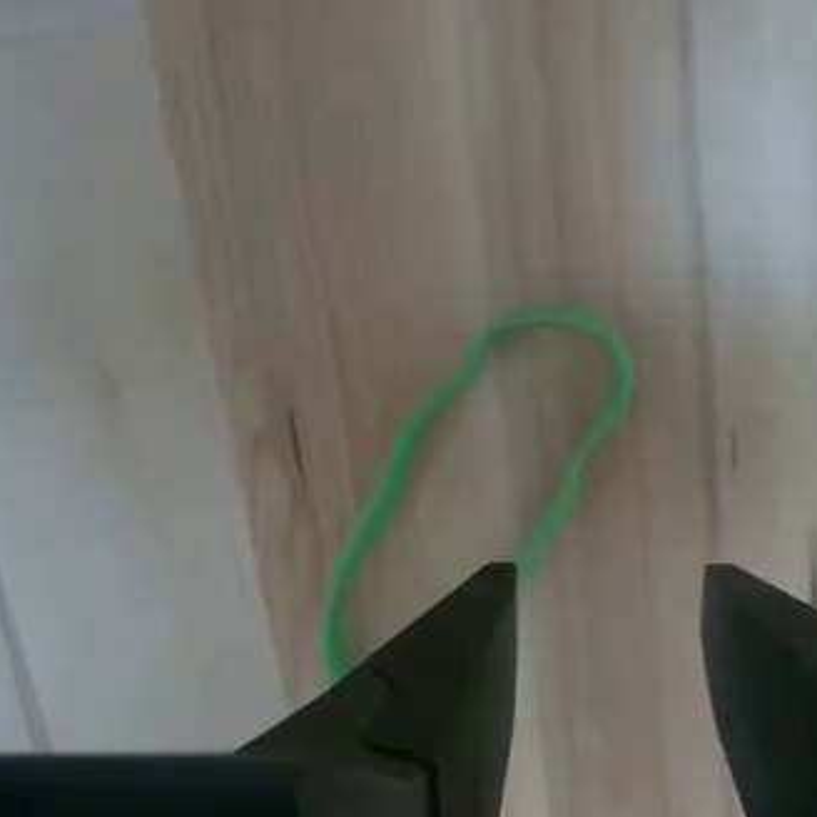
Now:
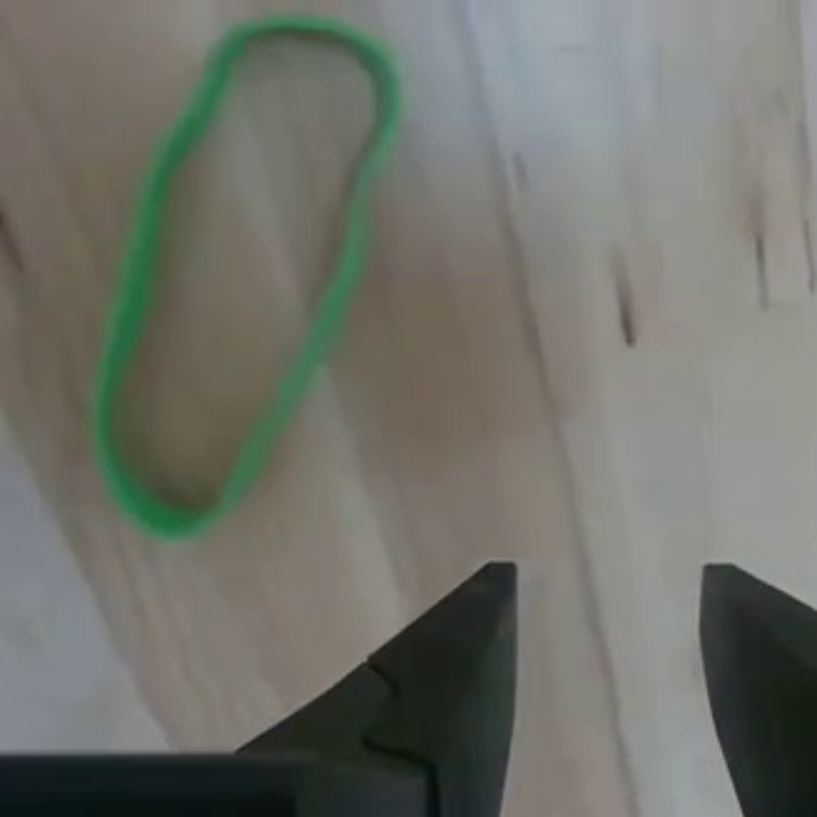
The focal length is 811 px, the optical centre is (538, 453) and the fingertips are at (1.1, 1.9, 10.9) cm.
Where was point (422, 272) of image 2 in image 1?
[626, 522]
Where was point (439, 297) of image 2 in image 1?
[637, 545]
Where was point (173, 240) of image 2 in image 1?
[418, 474]
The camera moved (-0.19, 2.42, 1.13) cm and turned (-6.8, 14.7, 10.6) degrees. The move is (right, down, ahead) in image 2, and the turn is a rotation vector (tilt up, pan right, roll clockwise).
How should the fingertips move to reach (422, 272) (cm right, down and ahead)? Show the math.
Match in image 1: (626, 522)
Lens distortion: small
Without the rotation = (626, 522) rotated by (6.8, -14.7, -10.6) degrees = (420, 428)
Disparity in y = 428 - 272 = 156 px
Pixels from centre = 428 - 453 = -25 px
Depth = (focal length · move down - pixels from centre · move ahead) / disparity = (811 · 2.42 - (-25) · 1.13) / 156 = (1962.62 - (-28.25)) / 156 = 1990.87 / 156 = 12.8 cm
Right of the camera = (x - centre x) · depth / focal length = (422 - 538) · 12.8 / 811 = -1.8 cm
Down from the camera = (y - centre y) · depth / focal length = (272 - 453) · 12.8 / 811 = -2.9 cm
Offset = (right, down, depth) - fingertips = (-1.8, -2.9, 12.8) - (1.1, 1.9, 10.9) = (-2.9, -4.8, 1.9) cm
If I closed now, would that point be between the fingertips? no
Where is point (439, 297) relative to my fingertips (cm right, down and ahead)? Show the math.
Match in image 1: (637, 545)
Lens distortion: small
Without the rotation = (637, 545) rotated by (6.8, -14.7, -10.6) degrees = (435, 448)
Disparity in y = 448 - 297 = 151 px
Pixels from centre = 448 - 453 = -5 px
Depth = (focal length · move down - pixels from centre · move ahead) / disparity = (811 · 2.42 - (-5) · 1.13) / 151 = (1962.62 - (-5.65)) / 151 = 1968.27 / 151 = 13.0 cm
Right of the camera = (x - centre x) · depth / focal length = (439 - 538) · 13.0 / 811 = -1.6 cm
Down from the camera = (y - centre y) · depth / focal length = (297 - 453) · 13.0 / 811 = -2.5 cm
Offset = (right, down, depth) - fingertips = (-1.6, -2.5, 13.0) - (1.1, 1.9, 10.9) = (-2.7, -4.4, 2.1) cm
If I closed now, would that point be between the fingertips? no
